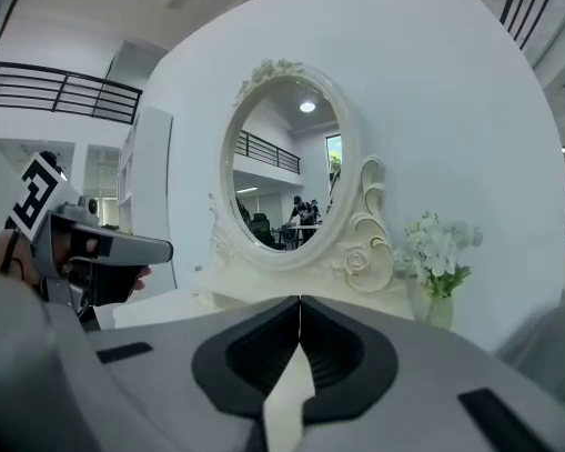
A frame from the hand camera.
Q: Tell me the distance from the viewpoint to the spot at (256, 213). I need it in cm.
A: about 59.5 cm
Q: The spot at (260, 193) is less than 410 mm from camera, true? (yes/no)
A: no
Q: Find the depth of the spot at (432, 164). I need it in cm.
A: about 27.6 cm
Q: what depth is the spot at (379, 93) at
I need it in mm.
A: about 308 mm
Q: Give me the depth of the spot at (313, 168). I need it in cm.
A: about 45.0 cm
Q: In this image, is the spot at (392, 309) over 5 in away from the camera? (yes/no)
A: yes
